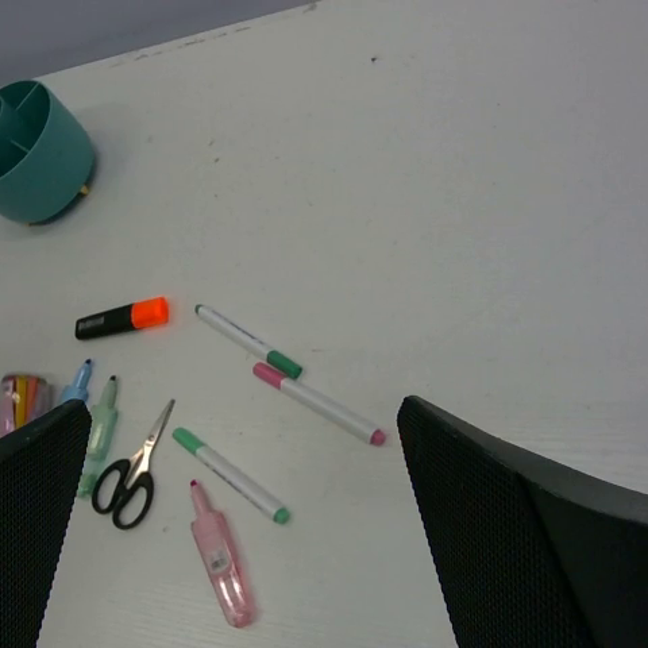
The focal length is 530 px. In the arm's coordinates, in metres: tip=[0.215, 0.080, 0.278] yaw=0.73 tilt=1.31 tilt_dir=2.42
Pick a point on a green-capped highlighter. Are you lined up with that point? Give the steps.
Green-capped highlighter: at (104, 415)
Spot straight below the gripper: (399, 496)
Gap right in the picture: about -0.257 m
Gap up in the picture: about 0.082 m
Picture right, in the arm's axes = (cos(yaw), sin(yaw)) = (cos(0.73), sin(0.73)) = (0.745, 0.667)
Picture up, in the arm's axes = (-sin(yaw), cos(yaw)) = (-0.667, 0.745)
Move = gap right * picture right + gap up * picture up = -0.257 * (0.745, 0.667) + 0.082 * (-0.667, 0.745) = (-0.246, -0.110) m
New position = tip + move = (0.215, 0.080) + (-0.246, -0.110) = (-0.031, -0.030) m
Length of the move = sqrt((-0.246)^2 + (-0.110)^2) = 0.269 m
Lined up (within 0.02 m)? 0.269 >= 0.02, so no
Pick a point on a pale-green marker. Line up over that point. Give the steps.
Pale-green marker: at (259, 498)
Spot straight below the gripper: (399, 496)
Gap right in the picture: about -0.104 m
Gap up in the picture: about 0.002 m
Picture right, in the arm's axes = (cos(yaw), sin(yaw)) = (cos(0.73), sin(0.73)) = (0.745, 0.667)
Picture up, in the arm's axes = (-sin(yaw), cos(yaw)) = (-0.667, 0.745)
Move = gap right * picture right + gap up * picture up = -0.104 * (0.745, 0.667) + 0.002 * (-0.667, 0.745) = (-0.079, -0.068) m
New position = tip + move = (0.215, 0.080) + (-0.079, -0.068) = (0.136, 0.012) m
Length of the move = sqrt((-0.079)^2 + (-0.068)^2) = 0.104 m
Already lined up (within 0.02 m)? 0.104 >= 0.02, so no
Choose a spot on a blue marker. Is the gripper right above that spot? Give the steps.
Blue marker: at (83, 377)
Spot straight below the gripper: (399, 496)
Gap right in the picture: about -0.289 m
Gap up in the picture: about 0.123 m
Picture right, in the arm's axes = (cos(yaw), sin(yaw)) = (cos(0.73), sin(0.73)) = (0.745, 0.667)
Picture up, in the arm's axes = (-sin(yaw), cos(yaw)) = (-0.667, 0.745)
Move = gap right * picture right + gap up * picture up = -0.289 * (0.745, 0.667) + 0.123 * (-0.667, 0.745) = (-0.297, -0.101) m
New position = tip + move = (0.215, 0.080) + (-0.297, -0.101) = (-0.082, -0.021) m
Length of the move = sqrt((-0.297)^2 + (-0.101)^2) = 0.314 m
Lined up (within 0.02 m)? 0.314 >= 0.02, so no
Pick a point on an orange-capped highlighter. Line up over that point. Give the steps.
Orange-capped highlighter: at (149, 313)
Spot straight below the gripper: (399, 496)
Gap right in the picture: about -0.212 m
Gap up in the picture: about 0.175 m
Picture right, in the arm's axes = (cos(yaw), sin(yaw)) = (cos(0.73), sin(0.73)) = (0.745, 0.667)
Picture up, in the arm's axes = (-sin(yaw), cos(yaw)) = (-0.667, 0.745)
Move = gap right * picture right + gap up * picture up = -0.212 * (0.745, 0.667) + 0.175 * (-0.667, 0.745) = (-0.275, -0.011) m
New position = tip + move = (0.215, 0.080) + (-0.275, -0.011) = (-0.060, 0.069) m
Length of the move = sqrt((-0.275)^2 + (-0.011)^2) = 0.275 m
Already lined up (within 0.02 m)? 0.275 >= 0.02, so no
